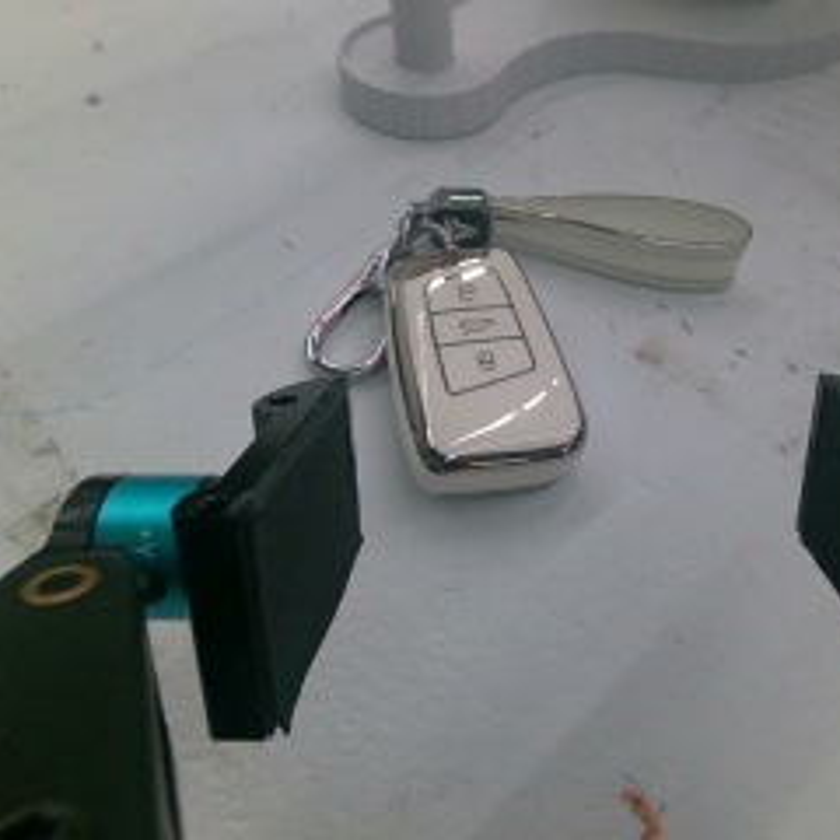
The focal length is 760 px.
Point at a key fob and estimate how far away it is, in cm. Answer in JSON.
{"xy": [484, 393], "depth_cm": 17.0}
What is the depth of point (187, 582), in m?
0.07
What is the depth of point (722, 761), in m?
0.15
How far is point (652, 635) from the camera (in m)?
0.16
